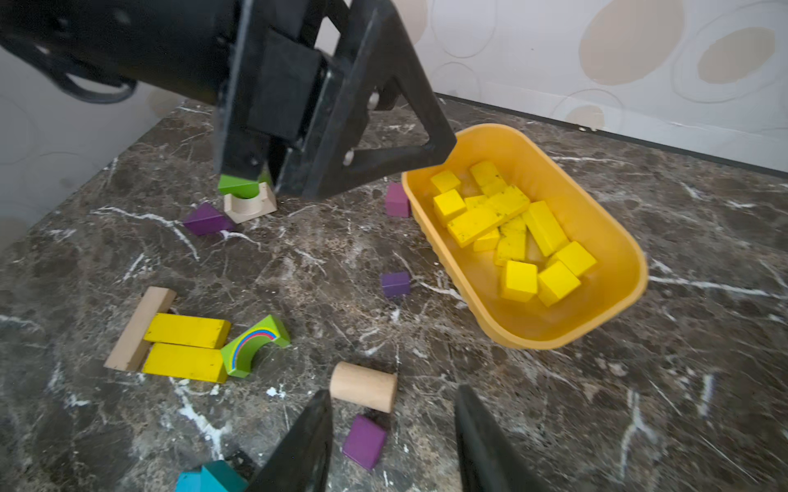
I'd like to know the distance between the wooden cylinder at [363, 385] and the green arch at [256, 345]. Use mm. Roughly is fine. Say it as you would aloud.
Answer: one hundred twenty-nine millimetres
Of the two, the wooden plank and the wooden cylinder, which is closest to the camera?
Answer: the wooden cylinder
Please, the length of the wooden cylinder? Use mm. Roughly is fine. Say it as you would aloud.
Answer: sixty-two millimetres
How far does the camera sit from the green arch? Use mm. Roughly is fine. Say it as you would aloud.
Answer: two hundred ninety-nine millimetres
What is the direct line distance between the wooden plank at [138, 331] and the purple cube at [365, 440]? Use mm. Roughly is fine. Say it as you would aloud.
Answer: two hundred eighty-nine millimetres
